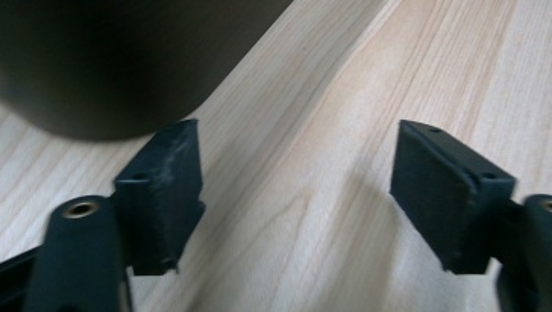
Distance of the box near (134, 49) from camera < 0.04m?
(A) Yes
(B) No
B
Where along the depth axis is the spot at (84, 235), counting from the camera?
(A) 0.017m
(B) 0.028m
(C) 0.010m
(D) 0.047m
D
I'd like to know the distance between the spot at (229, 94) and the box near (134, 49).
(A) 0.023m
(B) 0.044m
B
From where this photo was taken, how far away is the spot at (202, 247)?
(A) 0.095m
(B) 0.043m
A
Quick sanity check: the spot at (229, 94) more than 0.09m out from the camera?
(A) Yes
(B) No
A
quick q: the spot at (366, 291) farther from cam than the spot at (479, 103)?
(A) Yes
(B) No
B
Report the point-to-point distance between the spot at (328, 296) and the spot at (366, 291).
0.011m
